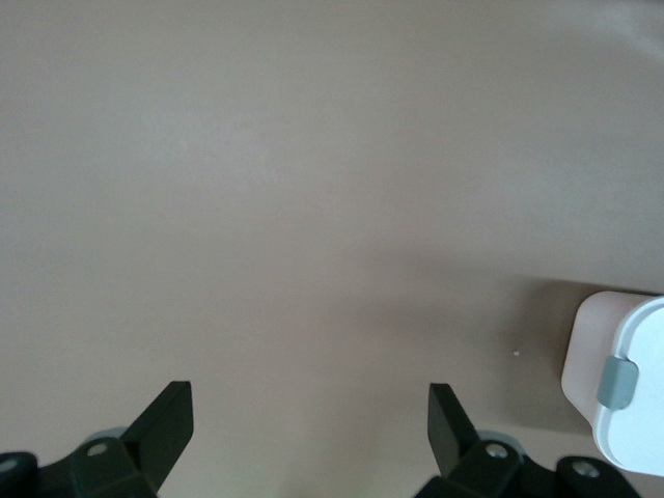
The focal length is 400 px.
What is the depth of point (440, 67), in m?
0.598
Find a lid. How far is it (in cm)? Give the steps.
Position in the image: (628, 427)
Opposite edges: (628, 313), (628, 470)
Size in pixels = 470 - 313 = 157 px
True size ~ 20.9 cm
Depth = focal length * true size / size in pixels = 400 * 20.9 / 157 = 53.2 cm
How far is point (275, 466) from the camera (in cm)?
68.9
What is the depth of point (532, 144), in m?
0.612
